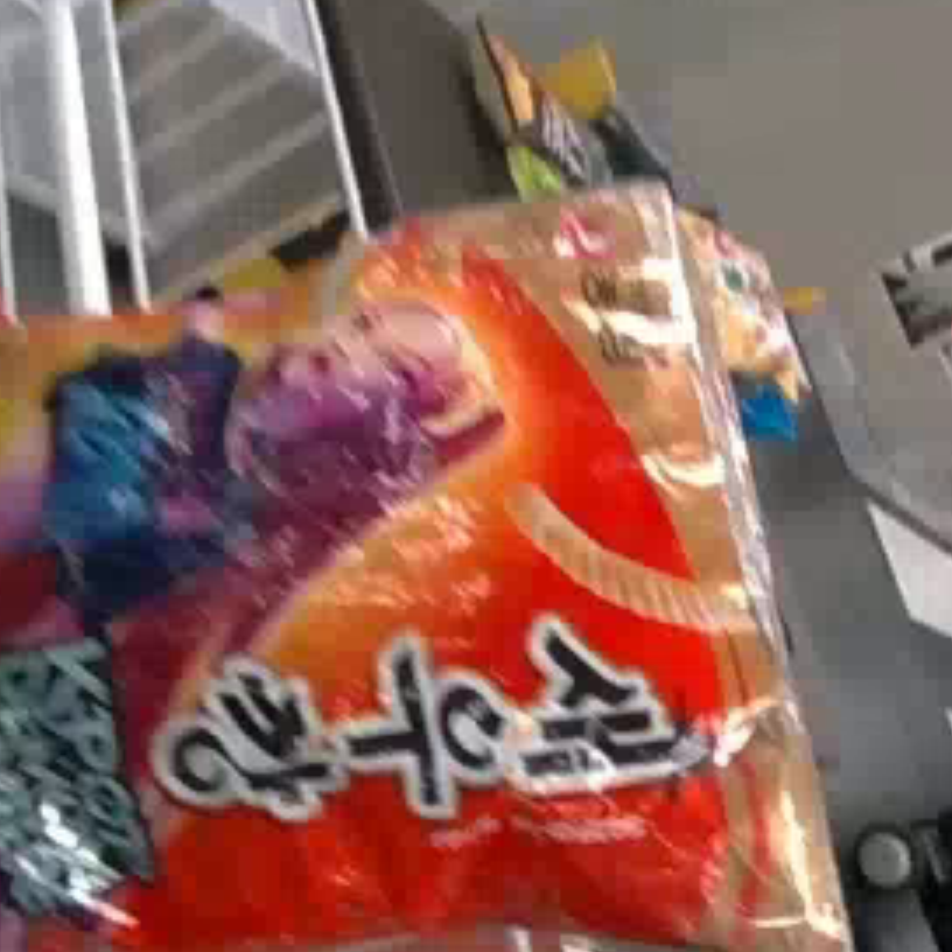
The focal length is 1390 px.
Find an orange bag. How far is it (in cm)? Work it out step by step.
Position in the image: (320, 610)
Edge pixels: (236, 301), (336, 941)
Span in the image = √((336 - 236)² + (941 - 301)²) = 648 px
True span ≈ 12.6 cm
Distance = focal length · true span / span in the image = 1390 · 12.6 / 648 = 27.0 cm
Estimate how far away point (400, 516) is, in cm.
25.5
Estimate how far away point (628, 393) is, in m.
0.280
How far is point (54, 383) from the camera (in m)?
0.278
